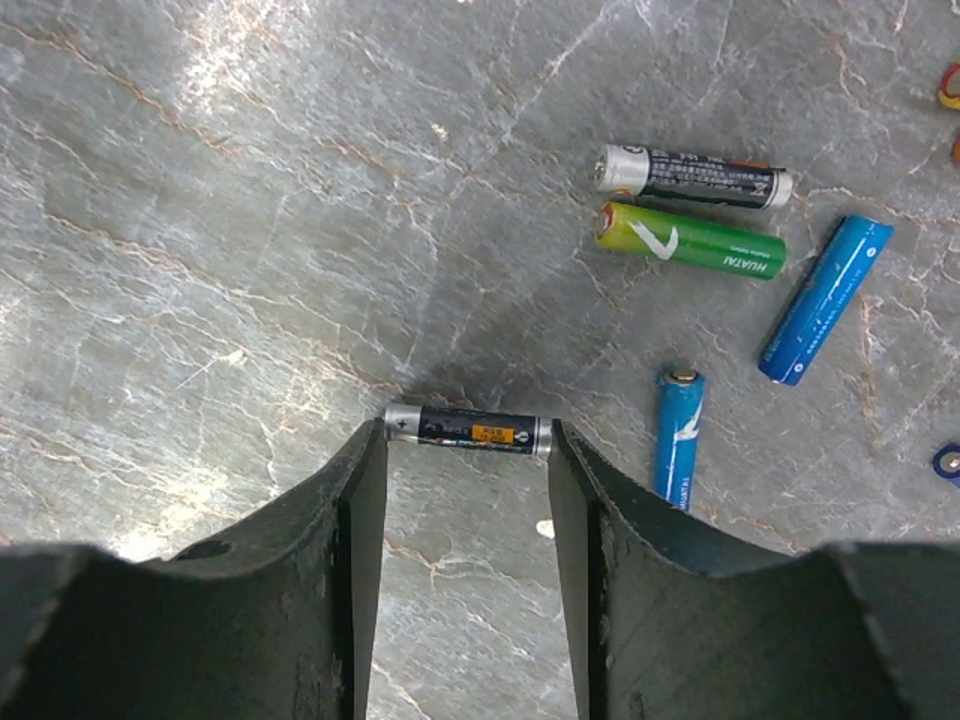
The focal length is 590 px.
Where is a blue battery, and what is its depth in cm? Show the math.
Pixel: (825, 296)
Opposite edges: (772, 378), (871, 221)
Size in the image = √((871 − 772)² + (378 − 221)²) = 186 px
Real size ≈ 4.2 cm
Distance from the camera = focal length × real size / size in the image = 590 × 4.2 / 186 = 13.3 cm
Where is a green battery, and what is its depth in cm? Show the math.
Pixel: (627, 228)
Opposite edges: (598, 223), (785, 259)
Size in the image = √((785 − 598)² + (259 − 223)²) = 190 px
Real size ≈ 4.4 cm
Distance from the camera = focal length × real size / size in the image = 590 × 4.4 / 190 = 13.7 cm
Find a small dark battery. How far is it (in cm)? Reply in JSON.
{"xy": [411, 423], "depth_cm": 14.4}
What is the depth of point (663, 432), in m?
0.153
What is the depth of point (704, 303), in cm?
14.7
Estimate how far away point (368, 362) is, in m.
0.148
